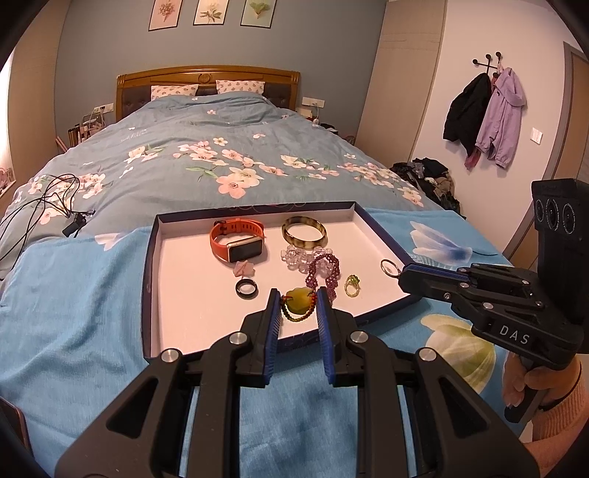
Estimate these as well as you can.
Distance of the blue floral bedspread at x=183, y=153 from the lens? In this image, the depth of the blue floral bedspread at x=183, y=153 is roughly 0.56 m.
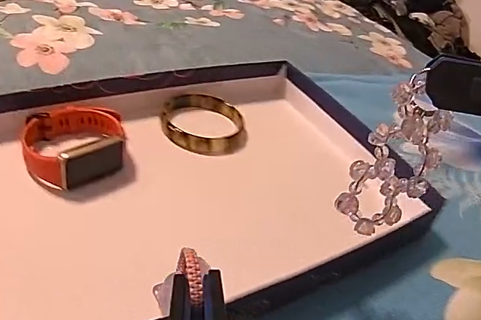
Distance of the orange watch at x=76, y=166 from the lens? In this image, the depth of the orange watch at x=76, y=166 is roughly 0.25 m.
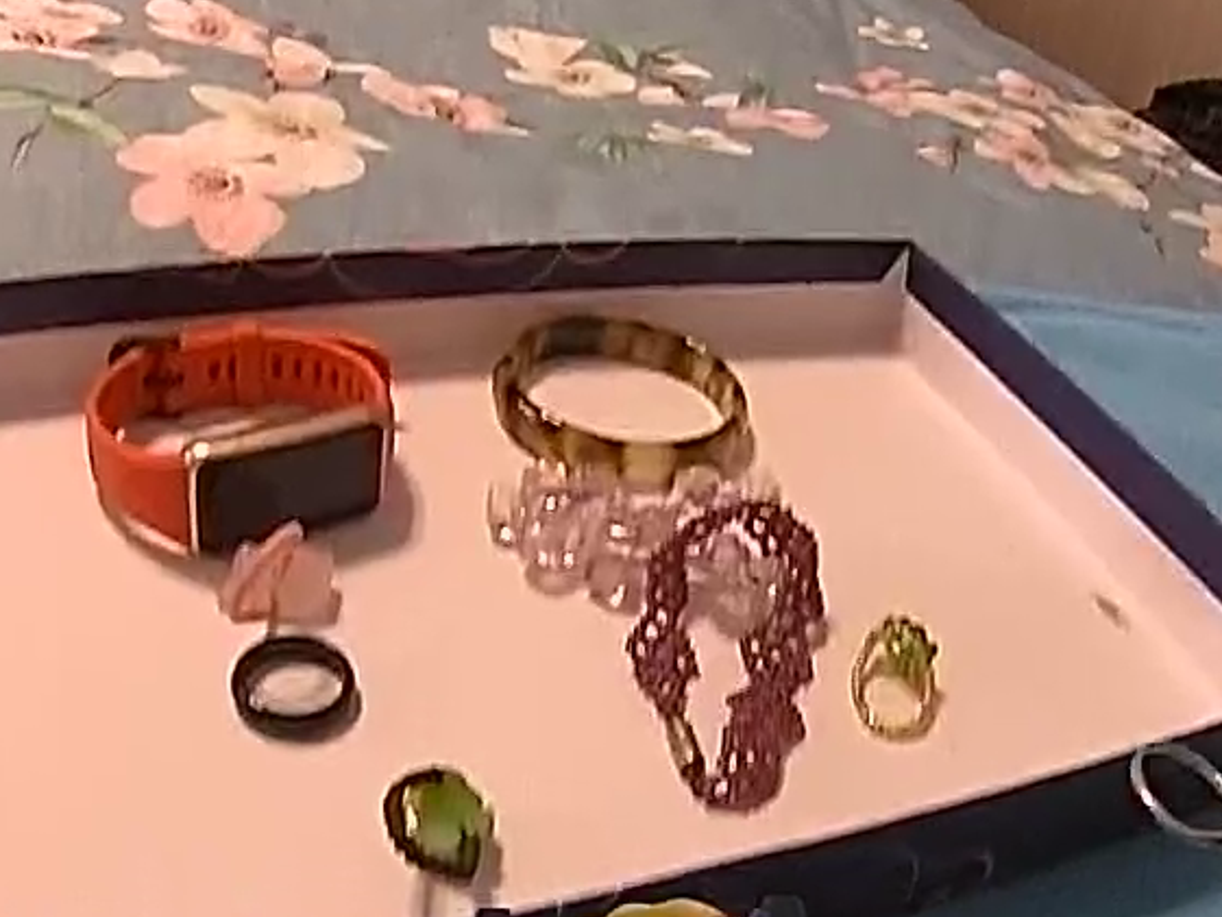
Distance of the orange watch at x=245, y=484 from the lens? In this image, the depth of the orange watch at x=245, y=484 is roughly 0.25 m.
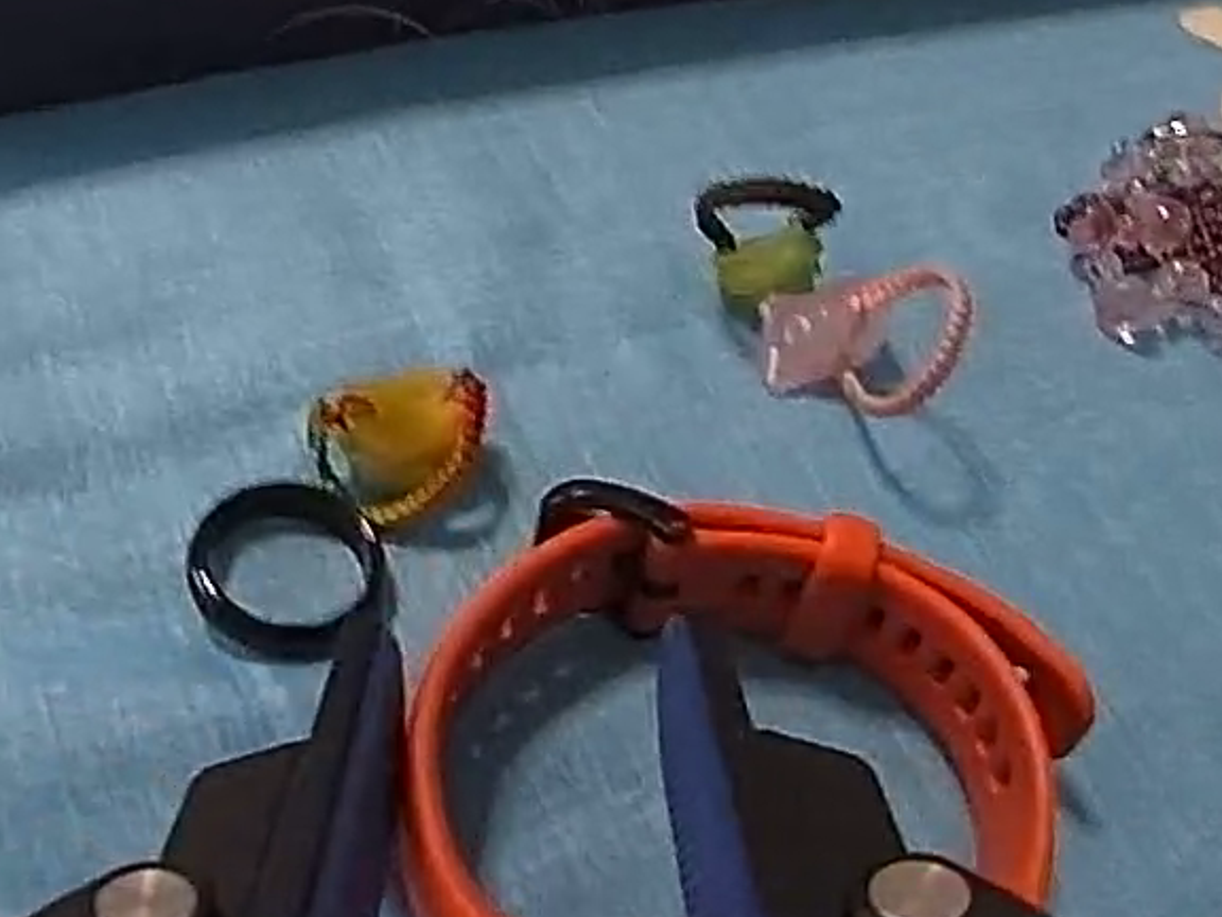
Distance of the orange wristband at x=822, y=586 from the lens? In this image, the depth of the orange wristband at x=822, y=586 is roughly 0.14 m.
